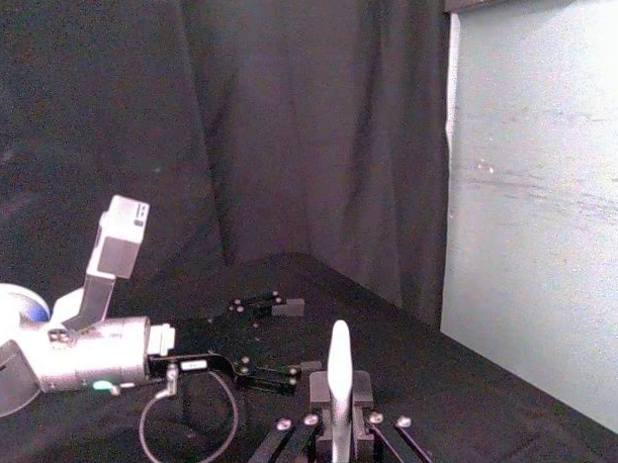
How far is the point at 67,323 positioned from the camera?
11.97 inches

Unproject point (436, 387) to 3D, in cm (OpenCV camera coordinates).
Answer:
(15.1, 18.5, 46.6)

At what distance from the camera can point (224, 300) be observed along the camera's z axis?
706 mm

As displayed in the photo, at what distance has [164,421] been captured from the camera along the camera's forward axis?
1.396ft

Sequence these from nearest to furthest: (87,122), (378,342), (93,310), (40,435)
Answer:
(93,310)
(40,435)
(378,342)
(87,122)

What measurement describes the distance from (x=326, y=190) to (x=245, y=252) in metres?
0.22

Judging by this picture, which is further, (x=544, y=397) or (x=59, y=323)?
(x=544, y=397)

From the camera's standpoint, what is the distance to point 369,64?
793 millimetres

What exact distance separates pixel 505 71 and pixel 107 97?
70.1 centimetres

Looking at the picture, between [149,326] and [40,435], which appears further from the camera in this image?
[40,435]

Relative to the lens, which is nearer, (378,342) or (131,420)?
(131,420)

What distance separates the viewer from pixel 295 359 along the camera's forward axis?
0.54m

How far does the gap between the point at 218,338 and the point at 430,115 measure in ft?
2.15

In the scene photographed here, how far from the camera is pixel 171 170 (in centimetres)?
73.9

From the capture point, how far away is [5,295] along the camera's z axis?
0.34 metres

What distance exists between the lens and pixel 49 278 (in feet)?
2.36

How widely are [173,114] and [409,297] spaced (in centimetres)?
65.2

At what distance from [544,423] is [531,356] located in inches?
17.41

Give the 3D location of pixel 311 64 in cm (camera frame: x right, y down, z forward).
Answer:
(0.4, -32.2, 76.6)

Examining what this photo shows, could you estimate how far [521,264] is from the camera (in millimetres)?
773

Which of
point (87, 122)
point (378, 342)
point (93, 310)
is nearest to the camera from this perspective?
point (93, 310)

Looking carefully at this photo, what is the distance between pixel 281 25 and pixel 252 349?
0.61 m

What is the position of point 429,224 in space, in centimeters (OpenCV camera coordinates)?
(26.6, -1.4, 87.9)
